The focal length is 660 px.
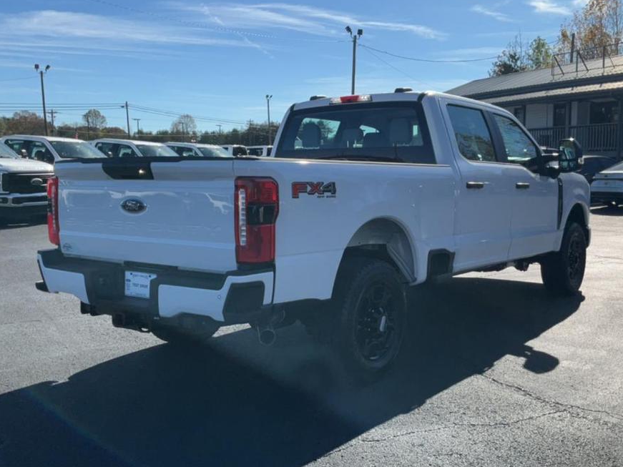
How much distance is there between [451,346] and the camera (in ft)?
19.1

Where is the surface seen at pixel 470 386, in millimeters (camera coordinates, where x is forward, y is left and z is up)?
(4815, -1150, -1108)

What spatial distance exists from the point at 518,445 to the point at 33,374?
3.48 metres

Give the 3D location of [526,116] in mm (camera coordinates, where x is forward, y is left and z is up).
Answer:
(33085, -10734, 5850)

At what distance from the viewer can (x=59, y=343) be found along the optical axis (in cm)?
577

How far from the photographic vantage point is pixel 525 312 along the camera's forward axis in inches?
279

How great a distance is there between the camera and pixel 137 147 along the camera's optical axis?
64.8 ft

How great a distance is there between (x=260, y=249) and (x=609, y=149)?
2682 centimetres

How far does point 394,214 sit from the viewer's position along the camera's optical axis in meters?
4.77

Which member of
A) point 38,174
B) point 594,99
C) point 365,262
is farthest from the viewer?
point 594,99

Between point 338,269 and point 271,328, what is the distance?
70 centimetres

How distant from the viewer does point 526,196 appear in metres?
6.68

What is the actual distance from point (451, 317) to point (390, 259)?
199 cm

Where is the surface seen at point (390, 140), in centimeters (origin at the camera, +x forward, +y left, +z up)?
(594, -71, 83)

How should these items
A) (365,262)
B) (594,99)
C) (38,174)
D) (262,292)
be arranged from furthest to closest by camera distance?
(594,99) → (38,174) → (365,262) → (262,292)

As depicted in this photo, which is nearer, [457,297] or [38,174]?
[457,297]

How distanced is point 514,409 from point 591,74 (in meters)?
28.0

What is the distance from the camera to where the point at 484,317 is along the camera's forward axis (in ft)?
22.6

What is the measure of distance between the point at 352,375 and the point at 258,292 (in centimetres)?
123

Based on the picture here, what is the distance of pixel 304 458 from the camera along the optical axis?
368cm

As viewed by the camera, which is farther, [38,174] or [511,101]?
[511,101]

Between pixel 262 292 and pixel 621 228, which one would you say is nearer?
pixel 262 292

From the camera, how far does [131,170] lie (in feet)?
13.9
